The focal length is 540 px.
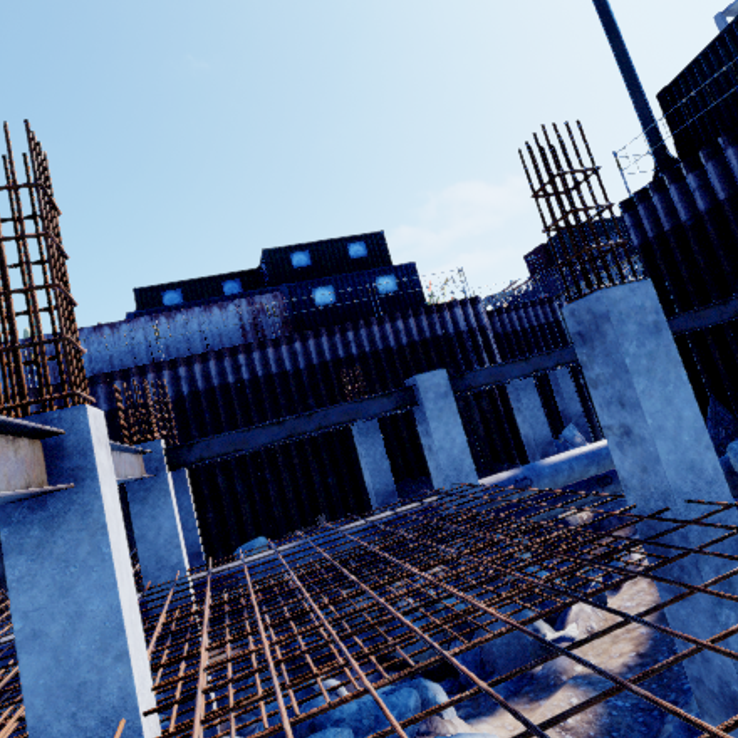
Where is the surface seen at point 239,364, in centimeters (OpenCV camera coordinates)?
(-449, -23, 1853)

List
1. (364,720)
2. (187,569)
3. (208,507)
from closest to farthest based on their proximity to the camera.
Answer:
(364,720) < (187,569) < (208,507)

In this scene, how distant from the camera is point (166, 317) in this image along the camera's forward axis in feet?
67.2

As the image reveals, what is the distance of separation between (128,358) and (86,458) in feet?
58.2

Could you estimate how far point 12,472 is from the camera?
298 cm

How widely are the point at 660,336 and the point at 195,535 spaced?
11261mm

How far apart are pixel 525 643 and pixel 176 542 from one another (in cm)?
600

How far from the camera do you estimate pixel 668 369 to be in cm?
502

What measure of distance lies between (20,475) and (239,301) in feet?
61.7

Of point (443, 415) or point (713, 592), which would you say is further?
point (443, 415)

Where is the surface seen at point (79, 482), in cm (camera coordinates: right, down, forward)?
(-192, 73, 360)

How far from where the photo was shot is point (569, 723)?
6.87 metres

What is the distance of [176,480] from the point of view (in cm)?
1305

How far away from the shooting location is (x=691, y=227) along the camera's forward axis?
12.1 m

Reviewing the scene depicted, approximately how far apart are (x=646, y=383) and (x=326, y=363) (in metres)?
15.0

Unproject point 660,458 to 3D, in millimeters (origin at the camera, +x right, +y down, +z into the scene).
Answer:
(2563, 766, 4831)

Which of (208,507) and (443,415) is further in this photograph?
(208,507)

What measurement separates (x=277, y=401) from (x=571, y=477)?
394 inches

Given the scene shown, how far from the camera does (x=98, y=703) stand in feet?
11.3

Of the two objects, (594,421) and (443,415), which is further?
(594,421)

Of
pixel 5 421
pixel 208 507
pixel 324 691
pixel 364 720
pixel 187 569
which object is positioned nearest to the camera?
pixel 5 421

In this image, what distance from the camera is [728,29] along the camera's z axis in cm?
1158

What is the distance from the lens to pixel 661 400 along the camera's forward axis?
494cm
